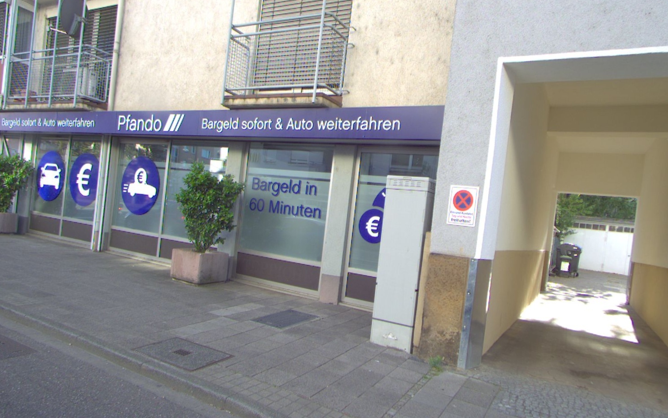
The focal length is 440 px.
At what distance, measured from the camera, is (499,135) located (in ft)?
14.9

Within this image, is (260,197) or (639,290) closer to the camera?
(260,197)

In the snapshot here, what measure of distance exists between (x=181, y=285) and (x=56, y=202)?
701 centimetres

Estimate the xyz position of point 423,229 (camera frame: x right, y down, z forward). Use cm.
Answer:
(98, 22, 482)

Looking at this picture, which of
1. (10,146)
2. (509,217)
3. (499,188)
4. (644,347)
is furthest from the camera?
(10,146)

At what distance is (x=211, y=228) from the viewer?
739 cm

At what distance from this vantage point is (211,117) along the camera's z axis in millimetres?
7795

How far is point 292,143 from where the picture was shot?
735 centimetres

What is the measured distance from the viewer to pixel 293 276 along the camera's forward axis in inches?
290

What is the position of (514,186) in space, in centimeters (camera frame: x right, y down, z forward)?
(243, -29, 590)

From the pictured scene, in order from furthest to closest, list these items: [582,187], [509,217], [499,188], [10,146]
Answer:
[582,187]
[10,146]
[509,217]
[499,188]

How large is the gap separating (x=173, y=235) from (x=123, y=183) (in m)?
1.89

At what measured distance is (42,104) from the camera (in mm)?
10196

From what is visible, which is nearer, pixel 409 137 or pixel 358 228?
pixel 409 137

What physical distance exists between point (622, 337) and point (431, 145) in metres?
4.61

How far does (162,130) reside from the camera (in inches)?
329

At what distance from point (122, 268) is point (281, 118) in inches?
158

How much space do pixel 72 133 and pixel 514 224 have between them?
9.12 meters

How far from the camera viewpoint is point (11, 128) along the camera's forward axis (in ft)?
36.3

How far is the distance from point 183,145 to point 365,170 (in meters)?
4.93

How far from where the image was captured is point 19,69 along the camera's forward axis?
1097 cm

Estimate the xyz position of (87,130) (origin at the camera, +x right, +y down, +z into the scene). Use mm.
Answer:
(-5170, -1568, 9539)

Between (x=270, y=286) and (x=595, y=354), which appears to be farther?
(x=270, y=286)
